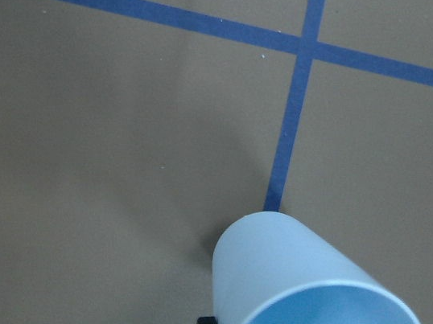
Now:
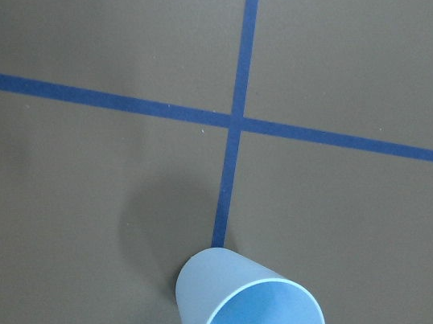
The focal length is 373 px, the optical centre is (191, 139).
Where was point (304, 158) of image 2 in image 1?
[393, 101]
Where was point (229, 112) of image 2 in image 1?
[299, 34]
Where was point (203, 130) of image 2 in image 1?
[263, 56]
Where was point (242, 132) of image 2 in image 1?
[314, 60]
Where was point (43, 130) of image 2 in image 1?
[63, 43]
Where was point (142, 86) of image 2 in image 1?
out of view
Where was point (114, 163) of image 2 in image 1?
[150, 91]
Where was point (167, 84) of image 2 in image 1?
out of view
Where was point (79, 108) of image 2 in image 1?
[108, 17]
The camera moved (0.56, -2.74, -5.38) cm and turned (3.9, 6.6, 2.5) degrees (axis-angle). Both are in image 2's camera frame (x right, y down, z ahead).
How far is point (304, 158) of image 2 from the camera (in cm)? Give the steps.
Match in image 1: (393, 101)
Lens distortion: small
Without the rotation = (393, 101) rotated by (-3.9, -6.6, -2.5) degrees = (338, 120)
Shift in y = 120 - 158 = -38 px
Pixels from centre = 120 - 139 = -19 px
Depth = (focal length * move down - pixels from centre * move ahead) / shift = (373 * (-2.74) - (-19) * (-5.38)) / (-38) = (-1022.02 - 102.22) / (-38) = -1124.24 / (-38) = 29.6 cm
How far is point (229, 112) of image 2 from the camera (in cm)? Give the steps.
Match in image 1: (299, 34)
Lens distortion: small
Without the rotation = (299, 34) rotated by (-3.9, -6.6, -2.5) degrees = (248, 60)
Shift in y = 60 - 112 = -52 px
Pixels from centre = 60 - 139 = -79 px
Depth = (focal length * move down - pixels from centre * move ahead) / shift = (373 * (-2.74) - (-79) * (-5.38)) / (-52) = (-1022.02 - 425.02) / (-52) = -1447.04 / (-52) = 27.8 cm
